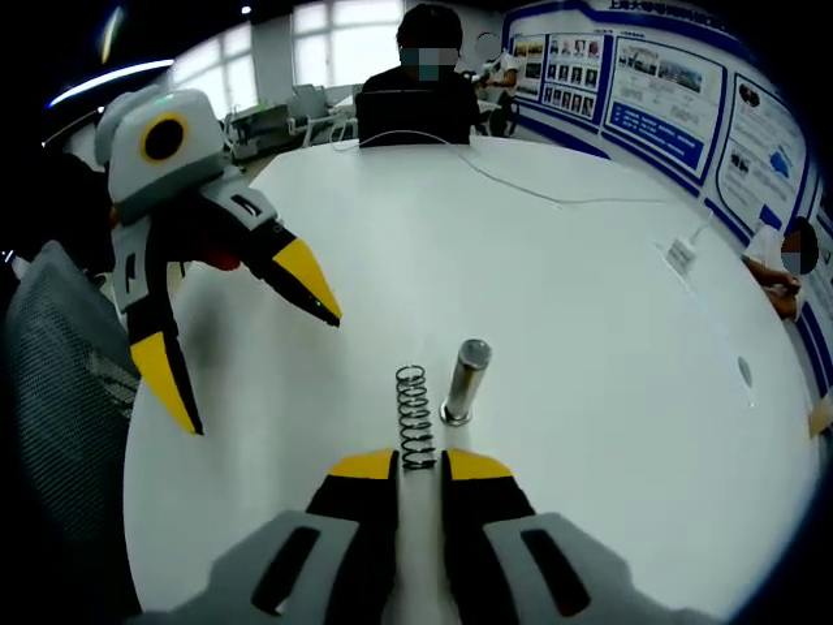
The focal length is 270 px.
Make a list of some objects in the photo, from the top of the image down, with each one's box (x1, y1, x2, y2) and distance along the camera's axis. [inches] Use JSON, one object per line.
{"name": "gray office chair", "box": [331, 83, 363, 142], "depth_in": 61.7}
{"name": "gray office chair", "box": [289, 85, 342, 147], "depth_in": 59.3}
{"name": "black laptop", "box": [355, 90, 471, 147], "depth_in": 16.4}
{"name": "silver metal pin", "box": [440, 339, 492, 427], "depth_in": 3.6}
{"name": "metal coil spring", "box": [396, 365, 436, 470], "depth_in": 4.9}

